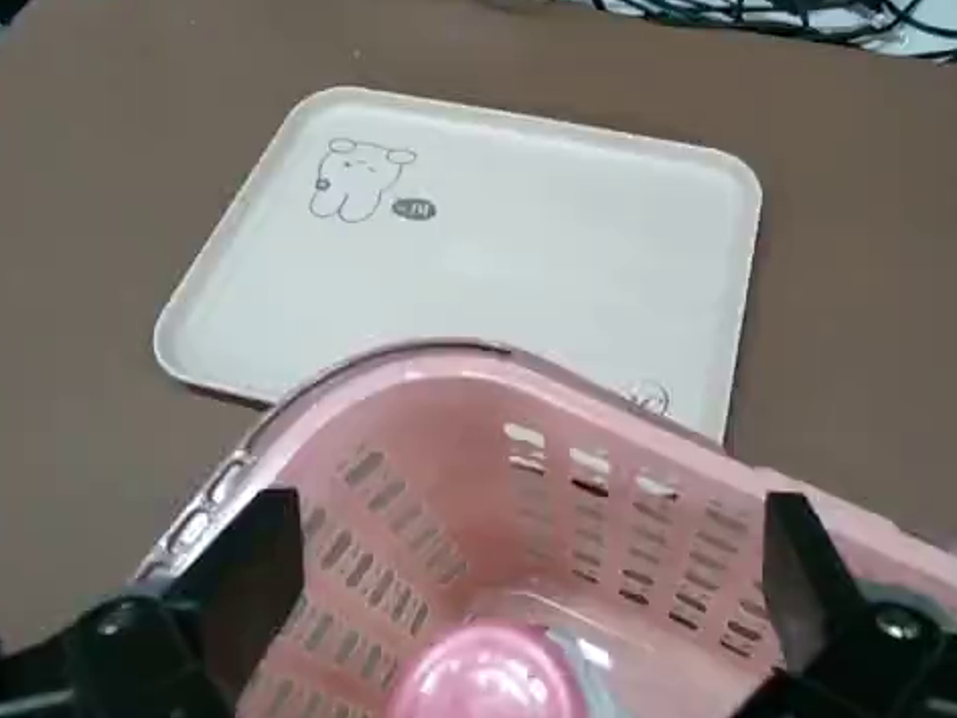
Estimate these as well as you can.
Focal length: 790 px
lateral correction for the pink basket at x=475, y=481	3 cm to the left
approach-axis distance from the fingertips to the pink basket	11 cm
